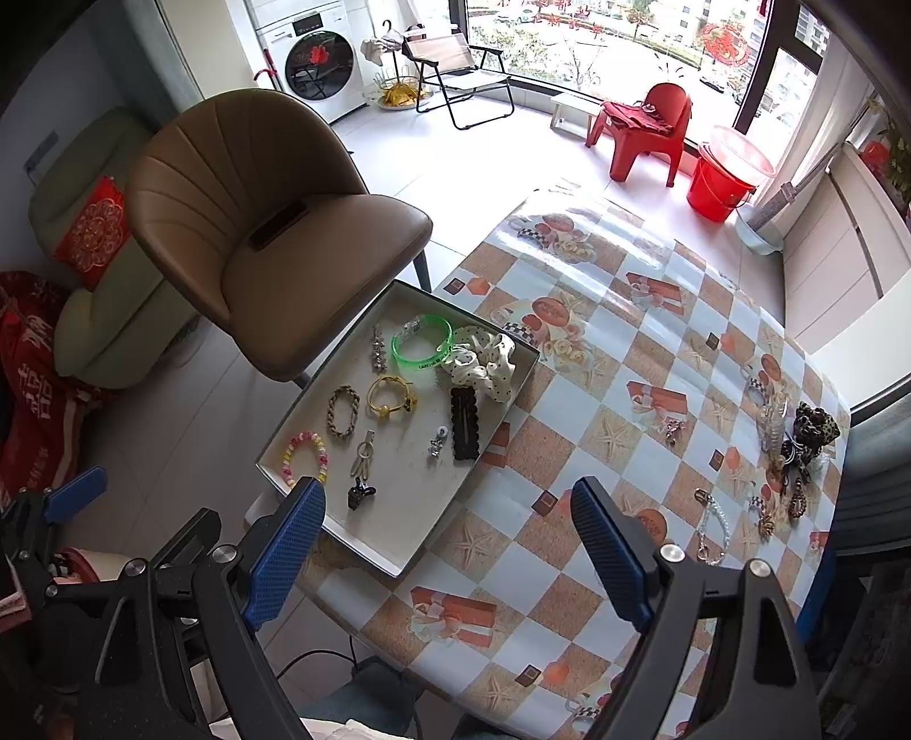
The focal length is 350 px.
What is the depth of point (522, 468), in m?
0.376
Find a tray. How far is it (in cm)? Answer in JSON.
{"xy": [415, 486], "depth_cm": 37.3}
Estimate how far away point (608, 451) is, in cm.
37.3
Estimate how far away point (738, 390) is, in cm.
38.1
